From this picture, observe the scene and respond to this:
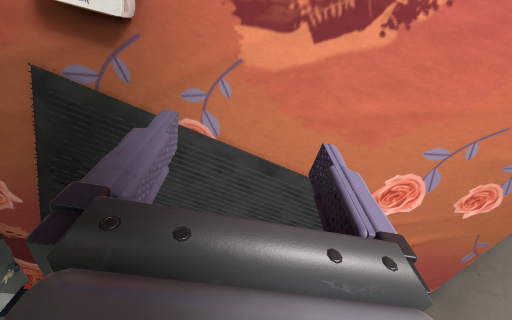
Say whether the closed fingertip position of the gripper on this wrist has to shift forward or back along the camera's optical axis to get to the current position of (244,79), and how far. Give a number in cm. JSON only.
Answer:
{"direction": "forward", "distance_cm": 15.7}

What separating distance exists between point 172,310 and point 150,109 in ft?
1.11

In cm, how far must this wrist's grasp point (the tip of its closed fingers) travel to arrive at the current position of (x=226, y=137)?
21.3

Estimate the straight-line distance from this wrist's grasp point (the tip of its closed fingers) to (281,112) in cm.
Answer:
19.9

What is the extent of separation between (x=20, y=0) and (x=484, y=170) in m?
0.72

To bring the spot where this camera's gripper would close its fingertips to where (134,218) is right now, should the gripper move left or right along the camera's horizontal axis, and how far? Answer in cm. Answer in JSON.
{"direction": "left", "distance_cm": 2.8}

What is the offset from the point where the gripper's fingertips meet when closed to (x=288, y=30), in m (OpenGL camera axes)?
(0.045, 0.150, -0.124)

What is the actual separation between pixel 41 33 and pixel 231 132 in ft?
0.87

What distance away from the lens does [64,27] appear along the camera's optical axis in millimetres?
273

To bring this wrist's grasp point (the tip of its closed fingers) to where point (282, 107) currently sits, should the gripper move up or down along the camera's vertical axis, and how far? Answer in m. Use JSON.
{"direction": "up", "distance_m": 0.068}

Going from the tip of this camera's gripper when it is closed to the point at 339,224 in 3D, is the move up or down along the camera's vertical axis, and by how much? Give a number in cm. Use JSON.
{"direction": "down", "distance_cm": 4.2}

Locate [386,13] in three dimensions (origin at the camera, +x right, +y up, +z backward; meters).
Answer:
(0.156, 0.175, -0.268)

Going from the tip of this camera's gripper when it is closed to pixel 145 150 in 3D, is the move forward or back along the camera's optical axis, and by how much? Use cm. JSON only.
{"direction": "back", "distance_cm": 5.3}

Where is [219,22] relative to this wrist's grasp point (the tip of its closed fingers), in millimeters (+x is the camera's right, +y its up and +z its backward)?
(-40, 157, -119)

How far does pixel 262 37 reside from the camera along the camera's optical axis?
0.28 metres

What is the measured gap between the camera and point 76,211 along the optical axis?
68 mm

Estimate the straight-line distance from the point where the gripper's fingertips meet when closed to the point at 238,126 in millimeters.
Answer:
202

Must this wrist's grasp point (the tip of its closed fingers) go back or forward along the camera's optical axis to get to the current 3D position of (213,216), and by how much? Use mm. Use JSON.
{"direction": "back", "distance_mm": 87}

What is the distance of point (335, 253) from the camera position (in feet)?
0.21

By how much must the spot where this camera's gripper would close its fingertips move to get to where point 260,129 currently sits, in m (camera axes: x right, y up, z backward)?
(0.012, 0.038, -0.199)
